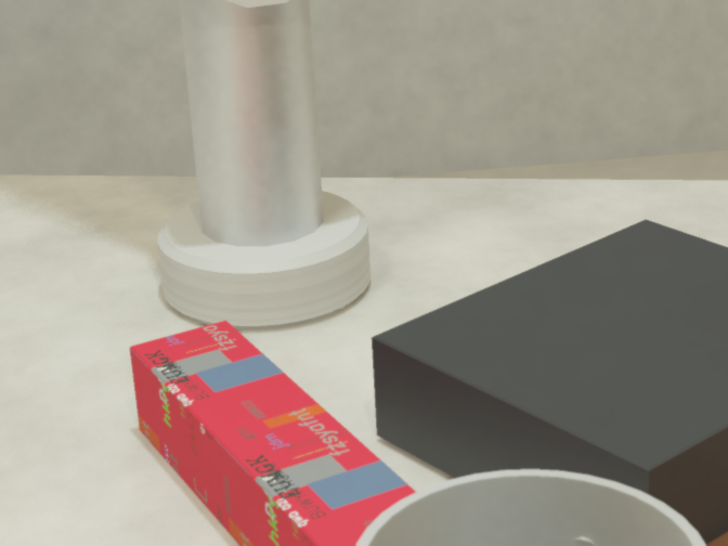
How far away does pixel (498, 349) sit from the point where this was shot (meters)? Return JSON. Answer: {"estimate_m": 0.650}
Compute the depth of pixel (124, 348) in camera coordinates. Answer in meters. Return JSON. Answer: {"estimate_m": 0.777}
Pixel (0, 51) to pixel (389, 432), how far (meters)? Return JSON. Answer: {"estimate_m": 2.276}
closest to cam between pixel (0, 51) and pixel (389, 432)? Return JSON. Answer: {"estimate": "pixel (389, 432)"}
